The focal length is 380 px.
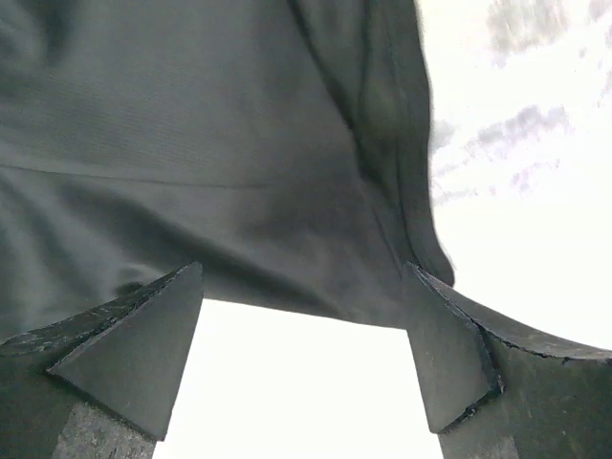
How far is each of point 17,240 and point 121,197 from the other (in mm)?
59

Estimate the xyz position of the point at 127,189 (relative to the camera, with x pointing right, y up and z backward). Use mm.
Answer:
(-93, 19, -186)

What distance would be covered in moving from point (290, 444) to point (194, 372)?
85 mm

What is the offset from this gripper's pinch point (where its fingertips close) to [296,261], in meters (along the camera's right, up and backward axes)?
(-0.004, 0.000, -0.053)

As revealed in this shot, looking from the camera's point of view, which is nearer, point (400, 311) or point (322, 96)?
point (322, 96)

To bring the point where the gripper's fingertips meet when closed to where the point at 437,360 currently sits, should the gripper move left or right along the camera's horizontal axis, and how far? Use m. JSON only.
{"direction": "right", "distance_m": 0.040}

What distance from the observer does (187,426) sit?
25.0 cm

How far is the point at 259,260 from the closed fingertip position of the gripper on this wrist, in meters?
0.058

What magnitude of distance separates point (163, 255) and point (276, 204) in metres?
0.066

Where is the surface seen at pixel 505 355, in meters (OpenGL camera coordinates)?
(0.035, -0.023, -0.068)

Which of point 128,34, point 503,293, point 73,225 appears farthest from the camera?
point 503,293

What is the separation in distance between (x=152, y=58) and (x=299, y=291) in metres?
0.135

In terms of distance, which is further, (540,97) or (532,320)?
(532,320)

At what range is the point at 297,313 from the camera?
0.702ft

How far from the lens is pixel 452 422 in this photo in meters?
0.094

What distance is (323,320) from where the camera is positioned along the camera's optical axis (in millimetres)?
217

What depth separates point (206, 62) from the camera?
0.167 m

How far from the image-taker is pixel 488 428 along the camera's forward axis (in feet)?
0.247

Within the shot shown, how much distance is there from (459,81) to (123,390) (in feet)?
0.565

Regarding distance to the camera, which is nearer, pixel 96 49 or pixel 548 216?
pixel 96 49

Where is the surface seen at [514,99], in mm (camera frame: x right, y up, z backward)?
(92, 58, -171)

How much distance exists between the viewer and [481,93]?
17.0 centimetres

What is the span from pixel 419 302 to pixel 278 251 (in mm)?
95

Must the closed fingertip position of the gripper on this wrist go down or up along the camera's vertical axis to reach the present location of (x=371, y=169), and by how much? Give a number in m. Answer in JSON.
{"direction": "up", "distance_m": 0.047}

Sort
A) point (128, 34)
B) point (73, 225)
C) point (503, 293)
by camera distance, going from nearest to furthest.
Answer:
1. point (128, 34)
2. point (73, 225)
3. point (503, 293)

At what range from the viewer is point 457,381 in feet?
0.298

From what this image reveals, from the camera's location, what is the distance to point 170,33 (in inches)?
6.41
